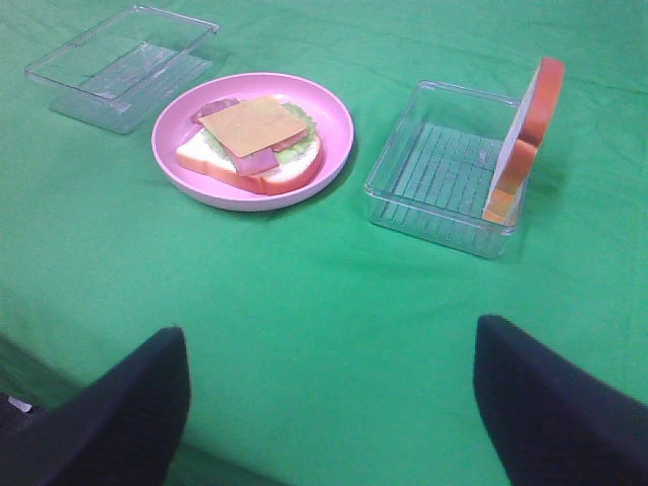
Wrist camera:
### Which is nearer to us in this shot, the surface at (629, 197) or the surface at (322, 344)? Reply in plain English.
Comparing the surface at (629, 197) and the surface at (322, 344), the smaller distance from the camera belongs to the surface at (322, 344).

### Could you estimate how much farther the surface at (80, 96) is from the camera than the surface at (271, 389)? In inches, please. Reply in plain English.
Depth-wise, the surface at (80, 96) exceeds the surface at (271, 389) by 8.3 inches.

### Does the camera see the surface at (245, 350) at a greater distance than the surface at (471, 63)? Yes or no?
no

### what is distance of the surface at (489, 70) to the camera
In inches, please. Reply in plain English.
In this image, the depth of the surface at (489, 70) is roughly 25.7 inches.

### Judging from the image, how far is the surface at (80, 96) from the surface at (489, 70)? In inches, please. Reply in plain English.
distance from the surface at (80, 96) to the surface at (489, 70) is roughly 19.5 inches

